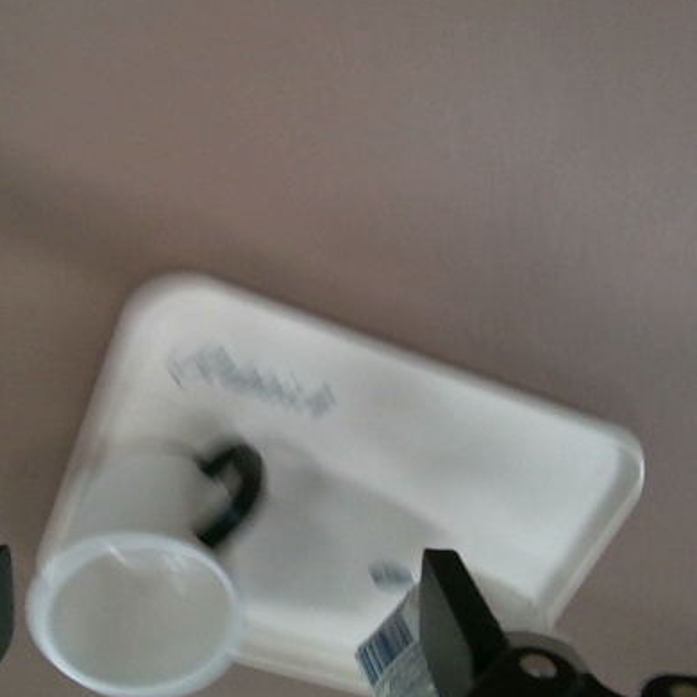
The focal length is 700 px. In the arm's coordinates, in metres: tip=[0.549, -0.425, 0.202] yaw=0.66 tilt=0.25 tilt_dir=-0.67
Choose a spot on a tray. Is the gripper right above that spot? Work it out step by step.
Tray: at (487, 460)
Spot straight below the gripper: (213, 319)
Error right in the picture ≈ 0.151 m
Error up in the picture ≈ -0.091 m
Picture right, in the arm's axes = (cos(yaw), sin(yaw)) = (cos(0.66), sin(0.66)) = (0.790, 0.613)
Picture up, in the arm's axes = (-sin(yaw), cos(yaw)) = (-0.613, 0.790)
Move = error right * picture right + error up * picture up = 0.151 * (0.790, 0.613) + (-0.091) * (-0.613, 0.790) = (0.175, 0.021) m
New position = tip + move = (0.549, -0.425) + (0.175, 0.021) = (0.724, -0.404) m
Length of the move = sqrt(0.175^2 + 0.021^2) = 0.176 m
Lined up (within 0.02 m)? 0.176 >= 0.02, so no
